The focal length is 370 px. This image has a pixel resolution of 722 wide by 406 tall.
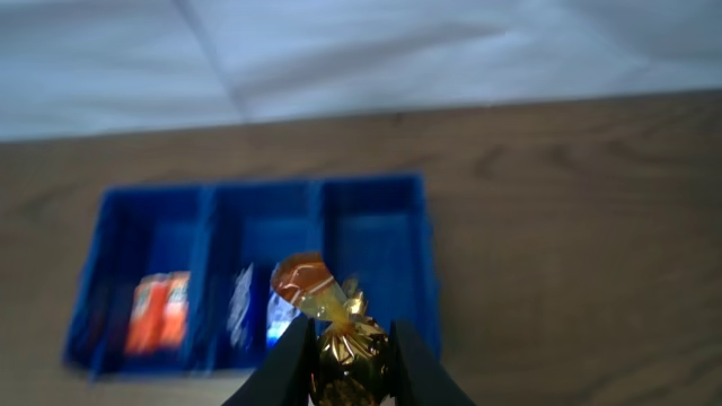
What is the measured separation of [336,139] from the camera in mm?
457

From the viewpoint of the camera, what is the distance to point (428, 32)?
34.1 centimetres

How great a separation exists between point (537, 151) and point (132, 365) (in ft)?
1.585

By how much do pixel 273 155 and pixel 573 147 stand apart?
36.2 cm

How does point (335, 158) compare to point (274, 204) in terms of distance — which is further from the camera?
point (335, 158)

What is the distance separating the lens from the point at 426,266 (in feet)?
0.993

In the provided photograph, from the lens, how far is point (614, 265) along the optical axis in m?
0.382

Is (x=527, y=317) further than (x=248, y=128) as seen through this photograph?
No

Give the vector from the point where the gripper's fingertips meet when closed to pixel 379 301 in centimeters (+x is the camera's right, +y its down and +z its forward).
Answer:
(2.0, 6.5, 27.1)

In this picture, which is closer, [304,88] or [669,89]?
[304,88]

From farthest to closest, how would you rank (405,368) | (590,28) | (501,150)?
(501,150)
(590,28)
(405,368)

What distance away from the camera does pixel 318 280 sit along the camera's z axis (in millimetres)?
91

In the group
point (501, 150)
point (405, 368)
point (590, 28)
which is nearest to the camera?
point (405, 368)

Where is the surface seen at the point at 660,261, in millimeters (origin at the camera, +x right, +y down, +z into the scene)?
(315, 57, 382)

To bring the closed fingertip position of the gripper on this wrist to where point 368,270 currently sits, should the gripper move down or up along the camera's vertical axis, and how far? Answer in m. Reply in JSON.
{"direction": "down", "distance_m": 0.036}

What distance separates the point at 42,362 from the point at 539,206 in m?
0.539

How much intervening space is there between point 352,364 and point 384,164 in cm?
37.2

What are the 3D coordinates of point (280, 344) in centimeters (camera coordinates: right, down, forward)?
(-1.6, 2.9, 7.7)

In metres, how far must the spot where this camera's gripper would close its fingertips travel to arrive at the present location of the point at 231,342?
0.281

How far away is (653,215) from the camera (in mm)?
402

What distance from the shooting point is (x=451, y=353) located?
0.352 m

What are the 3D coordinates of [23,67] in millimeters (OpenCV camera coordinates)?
(-323, -134, 354)

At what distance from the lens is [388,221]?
1.328 feet

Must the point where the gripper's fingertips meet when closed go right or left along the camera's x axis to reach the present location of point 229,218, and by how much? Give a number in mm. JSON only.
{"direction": "left", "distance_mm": 128}

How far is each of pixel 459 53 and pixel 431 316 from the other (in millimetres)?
255

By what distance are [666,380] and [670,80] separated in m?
0.329

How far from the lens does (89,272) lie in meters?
0.308
